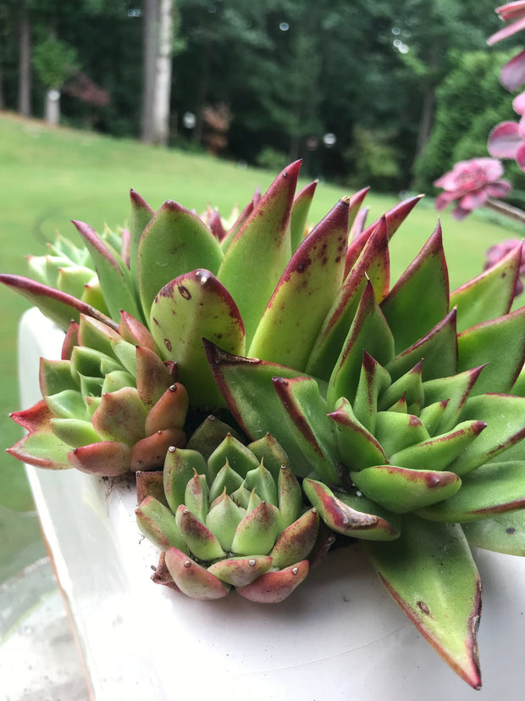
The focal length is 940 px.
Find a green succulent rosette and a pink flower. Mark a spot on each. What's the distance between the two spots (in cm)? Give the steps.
Green succulent rosette: pixel (229, 520), depth ≈ 30.2 cm
Pink flower: pixel (471, 186), depth ≈ 50.9 cm
Gap across the image ≈ 19.0 cm
Depth gap = 50.9 − 30.2 = 20.7 cm
Straight-line distance = √(gap across the image² + depth gap²) = √(19.0² + 20.7²) = 28.1 cm
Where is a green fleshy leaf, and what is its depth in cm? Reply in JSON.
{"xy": [260, 251], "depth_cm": 34.4}
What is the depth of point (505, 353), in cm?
33.3
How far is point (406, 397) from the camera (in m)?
0.324
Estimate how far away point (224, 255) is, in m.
0.358
